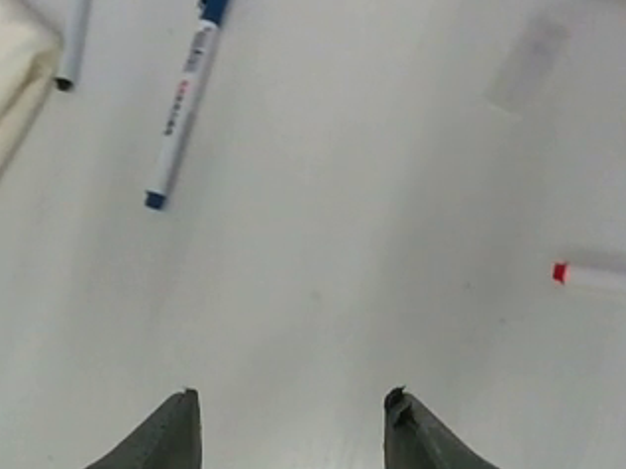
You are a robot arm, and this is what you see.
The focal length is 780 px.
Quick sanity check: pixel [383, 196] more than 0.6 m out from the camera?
no
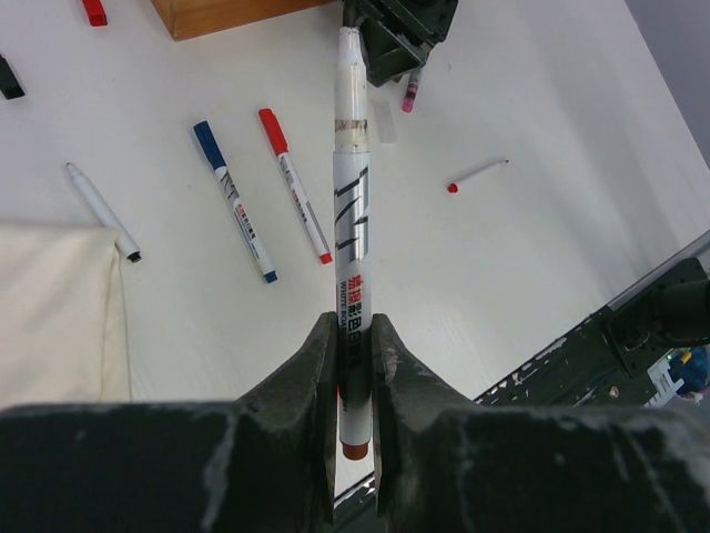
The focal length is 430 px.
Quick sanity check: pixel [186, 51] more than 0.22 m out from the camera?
yes
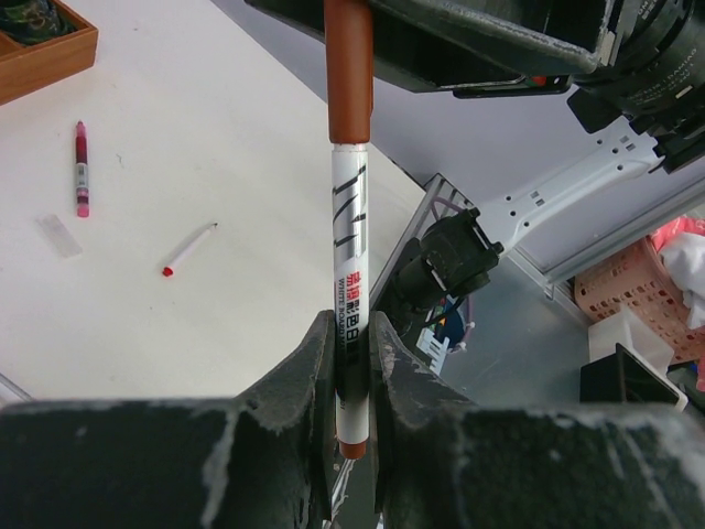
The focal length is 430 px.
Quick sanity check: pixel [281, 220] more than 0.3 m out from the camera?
yes
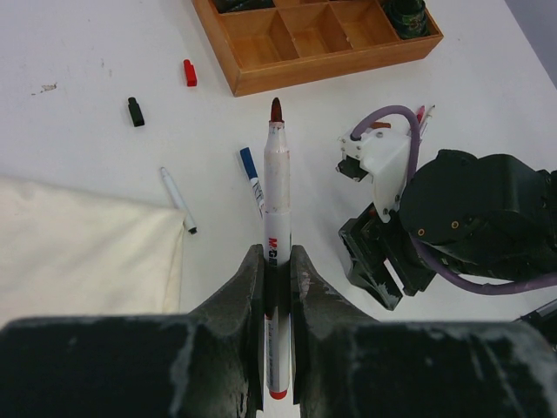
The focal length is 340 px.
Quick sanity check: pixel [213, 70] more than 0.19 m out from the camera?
yes
